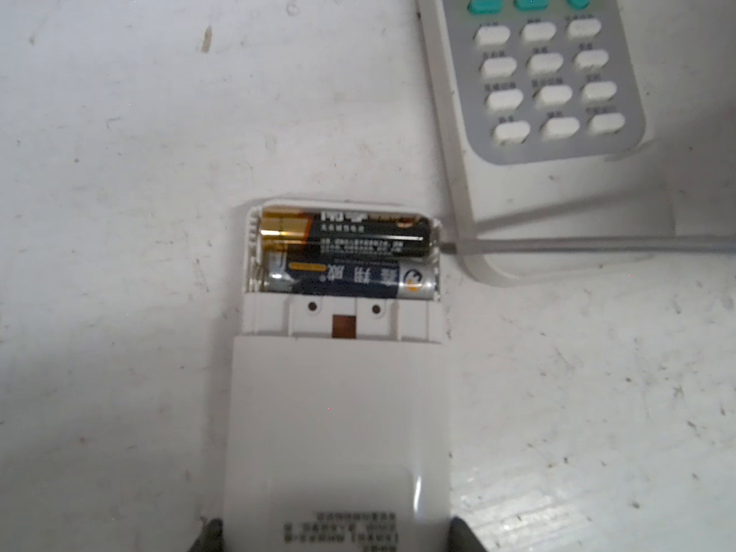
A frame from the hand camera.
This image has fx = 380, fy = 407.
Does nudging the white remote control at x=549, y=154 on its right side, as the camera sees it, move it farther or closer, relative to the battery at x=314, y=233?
closer
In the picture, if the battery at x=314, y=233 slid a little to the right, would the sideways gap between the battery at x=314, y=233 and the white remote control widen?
no
